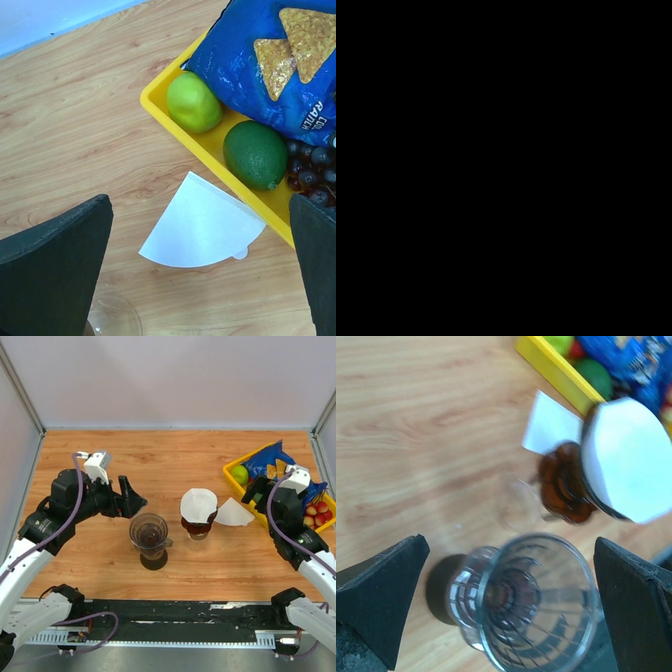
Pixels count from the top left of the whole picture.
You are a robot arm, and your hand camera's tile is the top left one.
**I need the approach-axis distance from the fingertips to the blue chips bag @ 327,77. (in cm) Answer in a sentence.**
In the gripper's forward direction, the gap from the tips to the blue chips bag @ 327,77 measures 14.2 cm.

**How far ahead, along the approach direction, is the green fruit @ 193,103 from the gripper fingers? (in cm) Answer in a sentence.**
The forward offset of the green fruit @ 193,103 from the gripper's fingertips along the gripper's axis is 18.8 cm.

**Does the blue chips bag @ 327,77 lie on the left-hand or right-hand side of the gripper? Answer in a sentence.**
To line up with the blue chips bag @ 327,77, the gripper must shift right.

